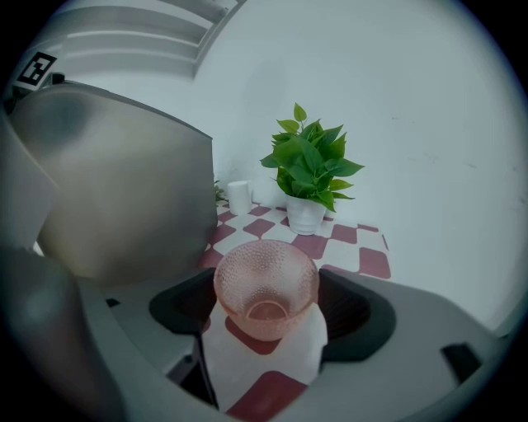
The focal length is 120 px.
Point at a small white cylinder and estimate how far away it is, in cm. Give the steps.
Pixel: (240, 195)
Edges: (227, 199), (250, 196)
Apparent size = sqrt((250 - 227)^2 + (199 - 196)^2) = 23 px
Real size ≈ 7.8 cm
Depth = focal length * real size / apparent size = 120 * 7.8 / 23 = 40.7 cm
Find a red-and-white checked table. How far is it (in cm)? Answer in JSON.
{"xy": [347, 246], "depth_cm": 23.2}
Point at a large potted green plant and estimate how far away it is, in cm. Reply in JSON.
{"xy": [307, 164], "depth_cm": 22.0}
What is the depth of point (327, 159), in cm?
24.2
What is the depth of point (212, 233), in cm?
30.1
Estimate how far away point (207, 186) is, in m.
0.263
